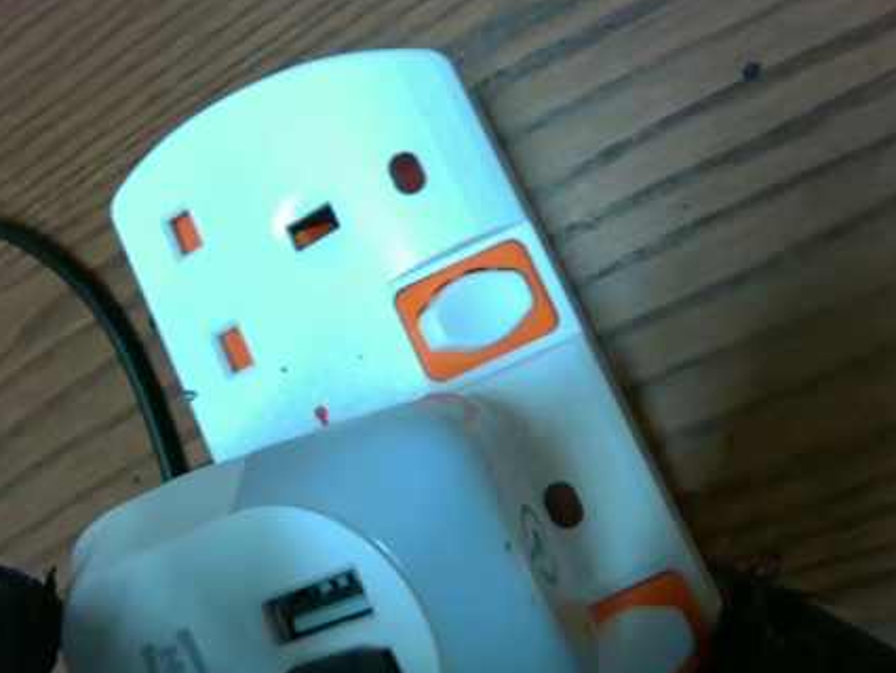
1. Estimate depth: the switch at [477, 309].
4.1 inches
2. In which lateral direction, left or right, does the switch at [477, 309] sit relative to the gripper?
right
3. Based on the hand-eye camera, up or down to aim at the switch at [477, 309]?
up
